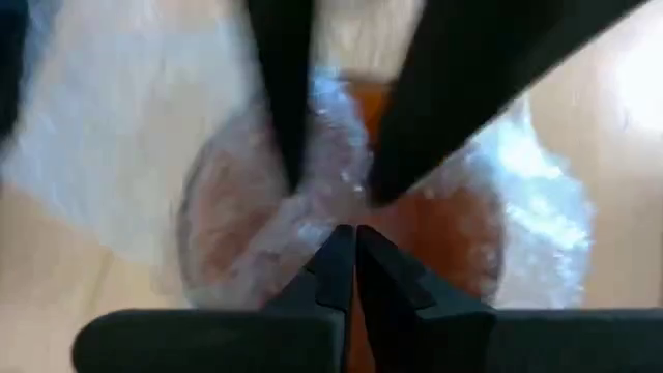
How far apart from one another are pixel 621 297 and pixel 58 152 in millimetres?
302

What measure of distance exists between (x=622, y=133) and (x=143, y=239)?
10.23 inches

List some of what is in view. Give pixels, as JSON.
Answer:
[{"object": "orange mug", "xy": [415, 224]}]

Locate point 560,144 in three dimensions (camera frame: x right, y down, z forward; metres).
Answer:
(0.124, -0.023, 0.180)

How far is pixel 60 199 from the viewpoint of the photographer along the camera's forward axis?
16.9 cm

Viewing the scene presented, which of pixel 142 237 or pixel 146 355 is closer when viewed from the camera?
pixel 146 355

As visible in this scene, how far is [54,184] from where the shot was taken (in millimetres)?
169

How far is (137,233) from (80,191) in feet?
0.121

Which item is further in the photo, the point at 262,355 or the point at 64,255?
the point at 64,255

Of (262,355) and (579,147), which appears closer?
(262,355)

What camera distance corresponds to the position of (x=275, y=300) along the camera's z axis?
0.060m

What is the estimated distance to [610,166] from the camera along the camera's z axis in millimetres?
180

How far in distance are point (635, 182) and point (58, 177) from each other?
304 mm

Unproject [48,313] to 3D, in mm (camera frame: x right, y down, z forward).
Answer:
(-141, 62, 165)

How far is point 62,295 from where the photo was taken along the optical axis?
0.165m

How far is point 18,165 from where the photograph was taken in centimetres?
17.0

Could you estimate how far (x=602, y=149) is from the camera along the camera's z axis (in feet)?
0.591

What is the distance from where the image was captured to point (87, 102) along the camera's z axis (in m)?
0.173
